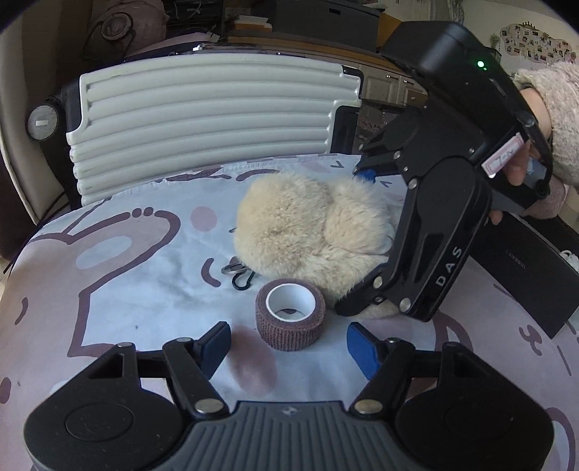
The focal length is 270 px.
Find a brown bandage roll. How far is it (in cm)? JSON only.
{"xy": [290, 308], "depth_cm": 16.8}
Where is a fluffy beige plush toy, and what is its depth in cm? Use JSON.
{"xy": [324, 234], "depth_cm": 16.6}
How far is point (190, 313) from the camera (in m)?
0.177
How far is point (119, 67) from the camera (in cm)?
21.3
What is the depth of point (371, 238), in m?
0.160
